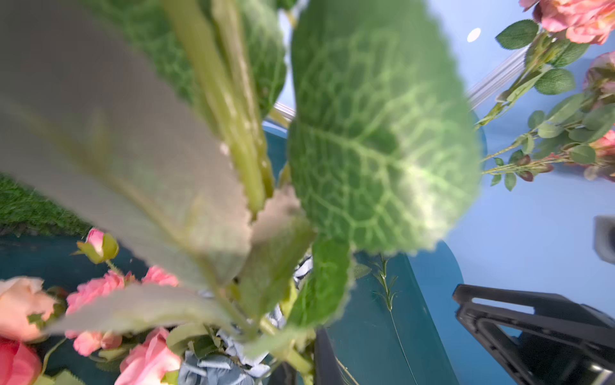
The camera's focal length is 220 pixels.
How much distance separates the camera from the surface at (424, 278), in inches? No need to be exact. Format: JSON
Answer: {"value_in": 25}
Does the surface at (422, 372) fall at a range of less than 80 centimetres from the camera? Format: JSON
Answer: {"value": true}
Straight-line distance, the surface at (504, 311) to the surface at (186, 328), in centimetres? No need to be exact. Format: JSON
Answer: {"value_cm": 29}
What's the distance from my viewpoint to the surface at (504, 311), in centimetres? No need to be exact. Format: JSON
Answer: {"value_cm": 16}
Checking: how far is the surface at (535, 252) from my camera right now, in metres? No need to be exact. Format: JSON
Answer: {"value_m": 0.47}
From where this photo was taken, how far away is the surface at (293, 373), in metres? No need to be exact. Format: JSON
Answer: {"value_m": 0.07}
